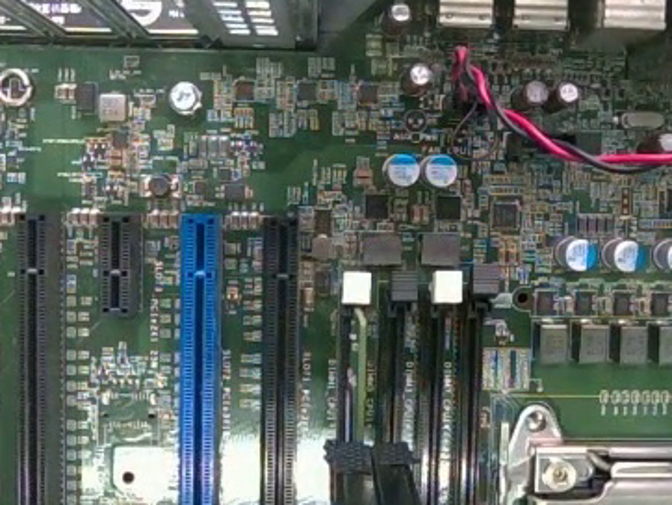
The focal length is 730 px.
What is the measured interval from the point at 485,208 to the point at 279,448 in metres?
0.082

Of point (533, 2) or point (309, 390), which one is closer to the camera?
point (533, 2)

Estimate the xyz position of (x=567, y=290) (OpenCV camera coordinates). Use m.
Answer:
(0.061, 0.010, 0.192)

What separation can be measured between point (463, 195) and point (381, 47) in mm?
44

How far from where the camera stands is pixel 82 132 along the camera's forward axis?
0.612 ft

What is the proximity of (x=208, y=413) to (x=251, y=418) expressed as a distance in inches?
0.46

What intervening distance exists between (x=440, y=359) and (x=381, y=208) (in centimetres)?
4.2

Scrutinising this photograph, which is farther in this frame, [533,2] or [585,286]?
[585,286]

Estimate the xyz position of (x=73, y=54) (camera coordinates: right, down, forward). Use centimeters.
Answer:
(-6.7, -5.0, 18.5)

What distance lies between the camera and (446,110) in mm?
188

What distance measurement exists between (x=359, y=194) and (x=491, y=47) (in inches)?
2.00

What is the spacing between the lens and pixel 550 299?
19.2 cm

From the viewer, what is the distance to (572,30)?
0.177 meters

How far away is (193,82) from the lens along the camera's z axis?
18.6cm

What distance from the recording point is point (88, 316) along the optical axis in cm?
19.0

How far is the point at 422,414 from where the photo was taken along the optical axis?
19.2 centimetres

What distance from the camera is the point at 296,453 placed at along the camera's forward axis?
0.193m

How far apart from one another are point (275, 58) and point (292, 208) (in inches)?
1.53

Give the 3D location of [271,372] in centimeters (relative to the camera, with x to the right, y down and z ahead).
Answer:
(-1.6, 3.1, 19.0)

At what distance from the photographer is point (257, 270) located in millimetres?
190
